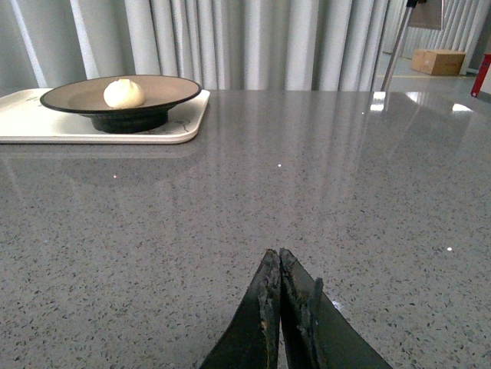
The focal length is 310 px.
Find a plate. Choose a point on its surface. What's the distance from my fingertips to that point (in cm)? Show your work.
Where the fingertips would meet: pixel (269, 256), depth ≈ 10.0 cm
Plate: pixel (79, 98), depth ≈ 46.8 cm
Ahead = object depth - fingertip depth = 46.8 - 10.0 = 36.8 cm
Right of the fingertips ≈ -26.5 cm
Down from the fingertips ≈ -16.1 cm
Total distance = sqrt(ahead^2 + right^2 + down^2) = sqrt(36.8^2 + (-26.5)^2 + (-16.1)^2) = 48.1 cm
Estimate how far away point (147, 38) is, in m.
0.631
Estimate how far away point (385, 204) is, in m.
0.291
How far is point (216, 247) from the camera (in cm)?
23.5
